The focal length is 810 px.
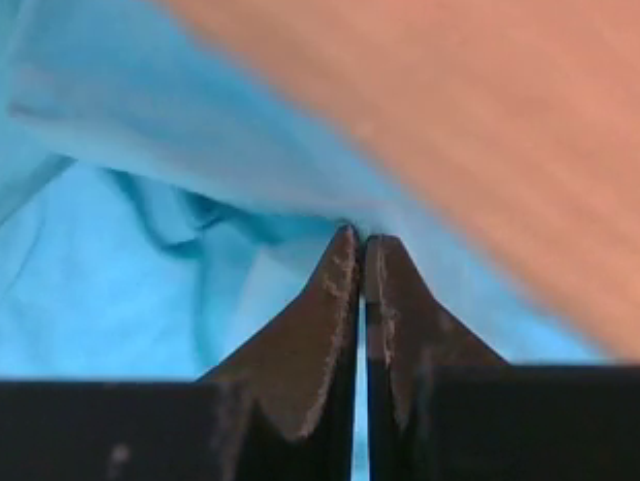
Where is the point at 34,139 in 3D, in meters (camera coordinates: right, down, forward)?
(-0.107, -0.038, 0.310)

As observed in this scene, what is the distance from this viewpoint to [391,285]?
4.67 inches

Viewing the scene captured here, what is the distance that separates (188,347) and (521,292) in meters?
0.156

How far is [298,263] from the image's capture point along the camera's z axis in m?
0.351

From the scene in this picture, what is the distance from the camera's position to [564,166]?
1.251 feet

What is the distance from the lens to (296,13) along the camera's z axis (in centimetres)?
33.4

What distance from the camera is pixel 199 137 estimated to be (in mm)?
329

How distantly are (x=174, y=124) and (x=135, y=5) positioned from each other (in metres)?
0.049

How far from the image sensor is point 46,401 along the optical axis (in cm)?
3.6

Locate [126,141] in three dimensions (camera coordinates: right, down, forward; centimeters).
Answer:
(-7.4, -3.9, 31.8)

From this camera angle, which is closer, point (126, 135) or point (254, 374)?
point (254, 374)

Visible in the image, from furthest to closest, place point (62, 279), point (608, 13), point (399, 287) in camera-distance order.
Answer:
point (608, 13) → point (62, 279) → point (399, 287)

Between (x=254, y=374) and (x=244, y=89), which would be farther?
(x=244, y=89)

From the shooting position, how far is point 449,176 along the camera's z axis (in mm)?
366

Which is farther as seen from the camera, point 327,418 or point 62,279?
point 62,279

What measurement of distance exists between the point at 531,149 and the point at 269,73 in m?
0.130

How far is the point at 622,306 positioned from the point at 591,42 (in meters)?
0.134

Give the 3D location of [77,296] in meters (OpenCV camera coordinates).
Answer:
(-0.095, 0.021, 0.332)

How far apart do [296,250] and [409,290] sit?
23.5cm

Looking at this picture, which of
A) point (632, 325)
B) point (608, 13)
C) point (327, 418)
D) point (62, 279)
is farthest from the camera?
point (632, 325)

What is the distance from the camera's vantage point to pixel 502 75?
1.195ft

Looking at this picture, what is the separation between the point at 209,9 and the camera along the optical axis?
0.325 metres
